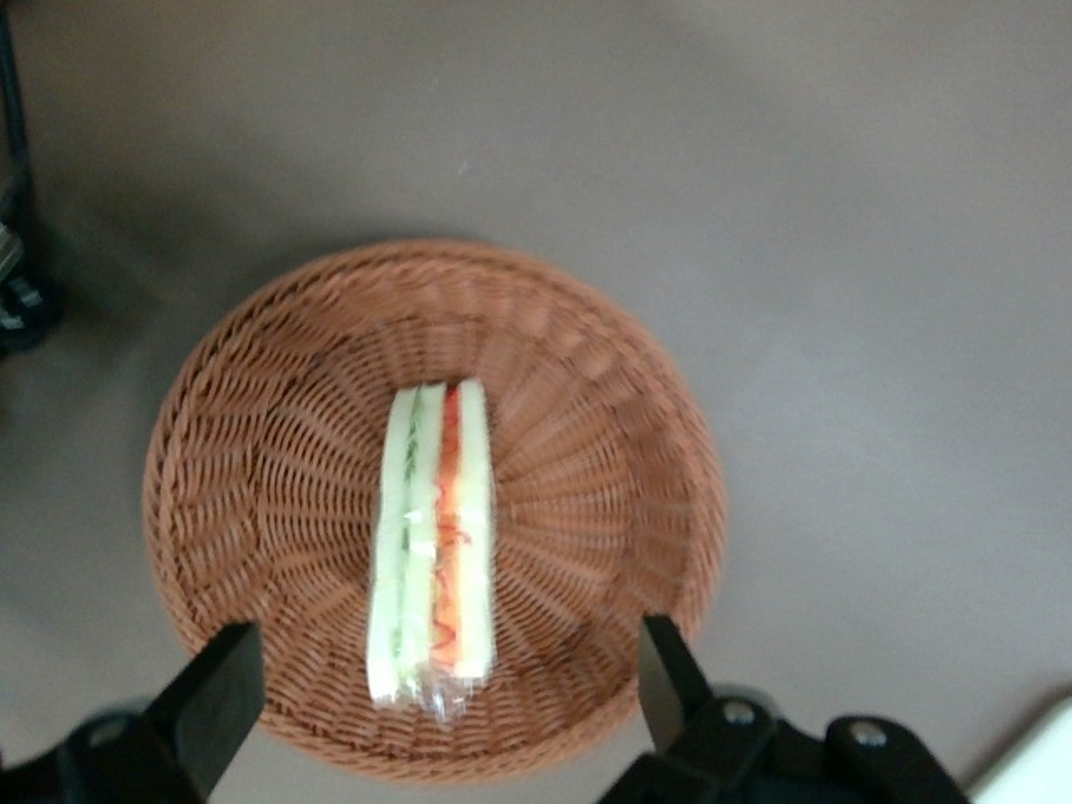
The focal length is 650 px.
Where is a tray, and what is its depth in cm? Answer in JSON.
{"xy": [1042, 757], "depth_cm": 41.7}
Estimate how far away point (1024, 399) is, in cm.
37.6
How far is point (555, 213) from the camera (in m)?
0.35
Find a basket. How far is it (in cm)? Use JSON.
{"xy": [620, 419], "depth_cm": 36.0}
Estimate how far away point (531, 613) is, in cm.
38.2
